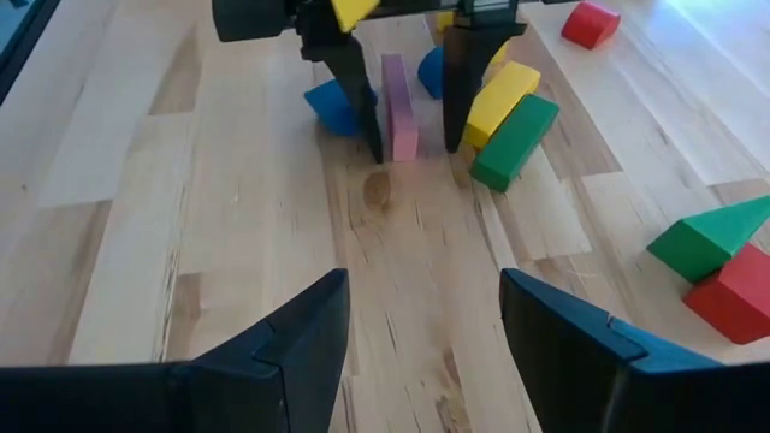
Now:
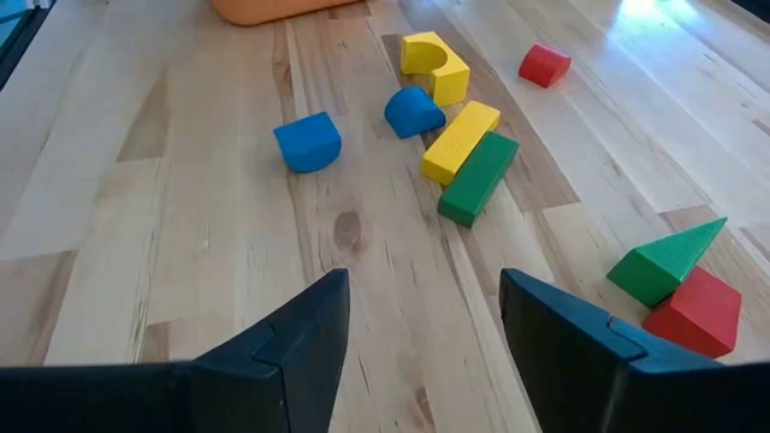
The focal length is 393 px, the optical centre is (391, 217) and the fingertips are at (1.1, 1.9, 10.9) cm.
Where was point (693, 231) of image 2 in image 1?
[744, 205]
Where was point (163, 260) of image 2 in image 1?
[193, 213]
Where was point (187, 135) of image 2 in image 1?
[217, 90]
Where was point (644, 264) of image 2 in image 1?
[689, 236]
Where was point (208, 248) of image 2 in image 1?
[238, 203]
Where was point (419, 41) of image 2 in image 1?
out of view
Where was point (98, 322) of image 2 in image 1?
[132, 271]
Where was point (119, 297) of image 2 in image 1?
[152, 248]
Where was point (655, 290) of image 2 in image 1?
[700, 264]
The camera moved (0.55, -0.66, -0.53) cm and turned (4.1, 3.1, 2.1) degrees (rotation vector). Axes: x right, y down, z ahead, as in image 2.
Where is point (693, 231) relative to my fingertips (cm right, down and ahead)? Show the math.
Same point in image 1: (744, 205)
Lens distortion: small, but there's too little parallax to triangulate reliably
Depth by eye ≈ 20.7 cm
Right of the camera ≈ 16.1 cm
Down from the camera ≈ 0.8 cm
From the fingertips = (right, down, depth) − fingertips = (16.1, 0.8, 20.7) − (1.1, 1.9, 10.9) = (15.0, -1.1, 9.8) cm
Between the fingers? no
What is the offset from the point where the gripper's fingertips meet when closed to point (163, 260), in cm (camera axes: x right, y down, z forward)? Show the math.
Same point in image 1: (193, 213)
Lens distortion: small
With the camera's turn undone = (193, 213) rotated by (-4.1, -3.1, -2.1) degrees = (166, 249)
Parallax in y = 249 − 260 = -11 px
Pixels from centre = 249 − 217 = 32 px
Depth = (focal length × move down − pixels from centre × move ahead) ÷ parallax = (393 × (-0.66) − 32 × (-0.53)) ÷ (-11) = (-259.38 − (-16.96)) ÷ (-11) = -242.42 ÷ (-11) = 22.0 cm
Right of the camera ≈ -13.0 cm
Down from the camera ≈ 2.5 cm
From the fingertips = (right, down, depth) − fingertips = (-13.0, 2.5, 22.0) − (1.1, 1.9, 10.9) = (-14.1, 0.6, 11.1) cm
Between the fingers? no
